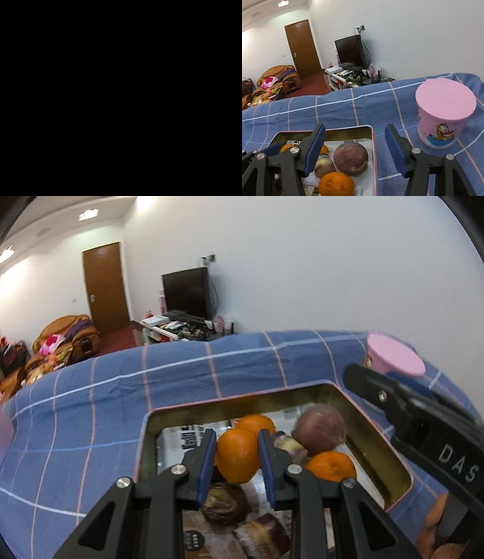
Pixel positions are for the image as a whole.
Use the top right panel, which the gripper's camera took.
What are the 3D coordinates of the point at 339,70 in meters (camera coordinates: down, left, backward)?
(-0.455, 0.387, -2.014)

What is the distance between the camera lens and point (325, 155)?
179 mm

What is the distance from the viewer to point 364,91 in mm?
276

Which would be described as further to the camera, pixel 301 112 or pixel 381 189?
pixel 301 112

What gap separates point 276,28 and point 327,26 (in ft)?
7.491

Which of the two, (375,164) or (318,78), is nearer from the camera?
(375,164)

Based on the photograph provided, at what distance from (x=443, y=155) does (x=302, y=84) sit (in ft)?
12.624

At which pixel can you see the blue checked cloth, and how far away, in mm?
[332,108], 268 mm

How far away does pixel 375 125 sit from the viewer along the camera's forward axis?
0.248m

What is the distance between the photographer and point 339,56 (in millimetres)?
2018

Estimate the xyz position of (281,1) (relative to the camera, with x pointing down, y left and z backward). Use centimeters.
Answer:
(-288.1, 238.9, -217.9)

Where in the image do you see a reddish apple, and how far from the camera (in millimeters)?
(351, 158), 147 millimeters

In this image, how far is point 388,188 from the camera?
0.440ft

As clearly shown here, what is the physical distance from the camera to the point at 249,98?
230.6 centimetres

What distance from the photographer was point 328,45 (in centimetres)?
280.8

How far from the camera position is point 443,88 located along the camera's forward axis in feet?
0.561

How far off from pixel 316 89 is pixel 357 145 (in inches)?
116.19

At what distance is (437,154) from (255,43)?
4.817 meters

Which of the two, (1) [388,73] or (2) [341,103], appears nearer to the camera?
(2) [341,103]
